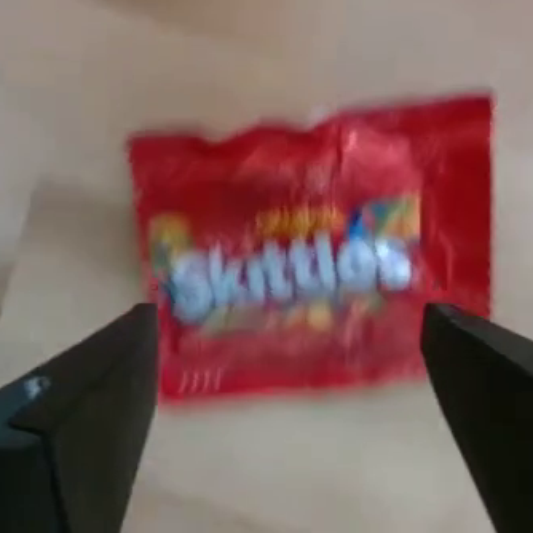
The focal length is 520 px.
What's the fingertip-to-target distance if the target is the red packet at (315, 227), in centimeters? about 2.9 centimeters
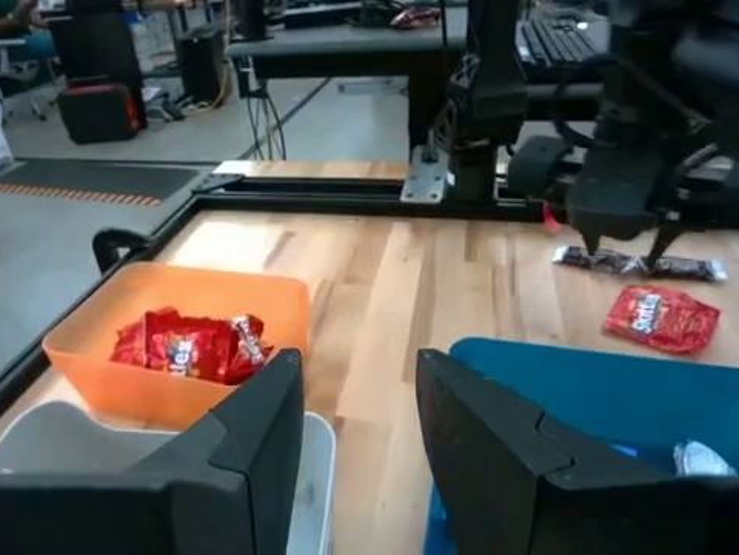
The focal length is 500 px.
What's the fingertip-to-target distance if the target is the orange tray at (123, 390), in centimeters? about 29.5 centimeters
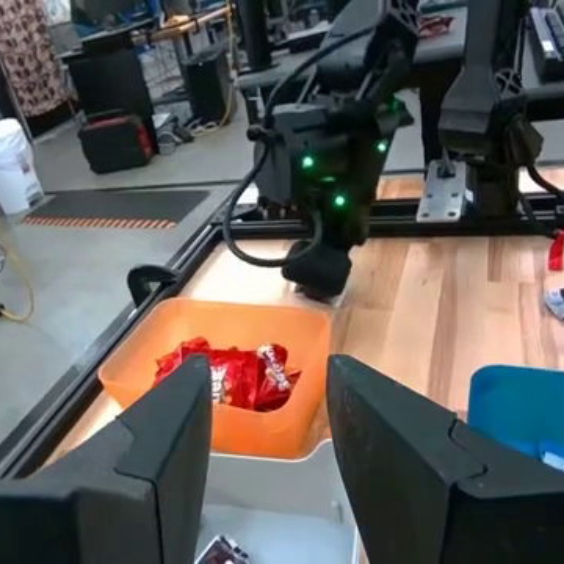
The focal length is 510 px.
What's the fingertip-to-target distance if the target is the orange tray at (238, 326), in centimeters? about 39.0 centimeters
